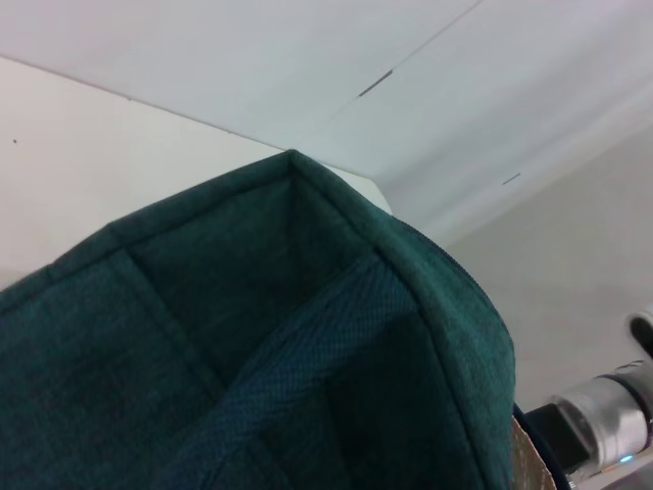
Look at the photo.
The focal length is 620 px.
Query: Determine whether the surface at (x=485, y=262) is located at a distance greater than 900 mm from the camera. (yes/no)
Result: Yes.
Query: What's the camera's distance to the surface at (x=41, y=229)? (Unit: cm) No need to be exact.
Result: 34 cm.
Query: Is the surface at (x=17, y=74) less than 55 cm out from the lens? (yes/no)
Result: Yes.
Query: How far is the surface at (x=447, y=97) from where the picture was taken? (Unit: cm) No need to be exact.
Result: 74 cm.
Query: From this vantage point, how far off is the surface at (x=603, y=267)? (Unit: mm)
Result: 1391 mm.
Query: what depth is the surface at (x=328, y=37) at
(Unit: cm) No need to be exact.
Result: 52 cm.
